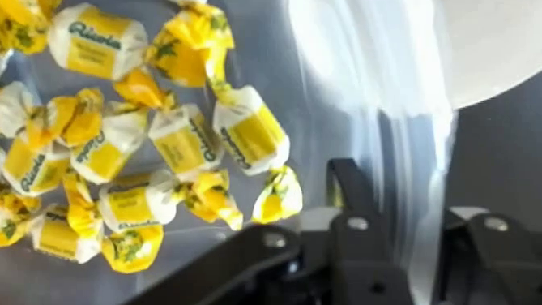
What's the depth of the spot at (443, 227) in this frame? About 13.1 centimetres.
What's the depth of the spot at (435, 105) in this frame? About 13.5 centimetres.
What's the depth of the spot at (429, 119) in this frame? About 13.5 centimetres.
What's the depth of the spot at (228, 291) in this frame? About 10.5 centimetres.
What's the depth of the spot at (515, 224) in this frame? About 12.7 centimetres.
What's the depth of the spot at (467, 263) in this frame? About 10.5 centimetres.
